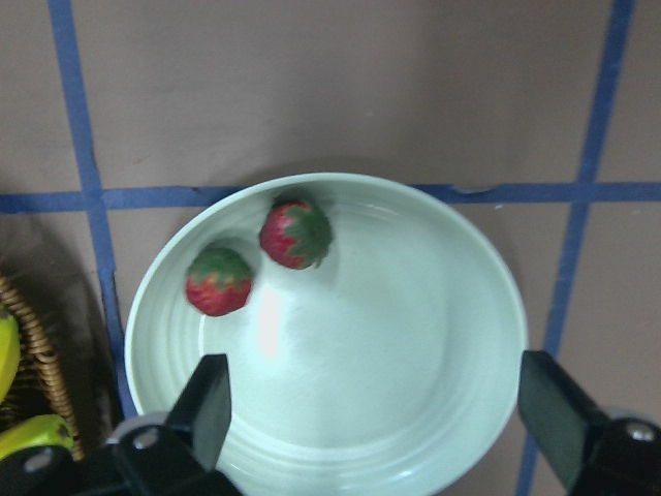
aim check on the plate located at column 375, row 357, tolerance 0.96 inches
no
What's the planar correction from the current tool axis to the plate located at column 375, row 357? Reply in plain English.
To center the plate located at column 375, row 357 on the tool axis, the gripper moves 0.6 centimetres right and 4.0 centimetres down.
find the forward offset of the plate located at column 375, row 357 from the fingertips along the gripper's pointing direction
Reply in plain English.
Measured along the approach axis, the fingertips are short of the plate located at column 375, row 357 by 9.1 centimetres.
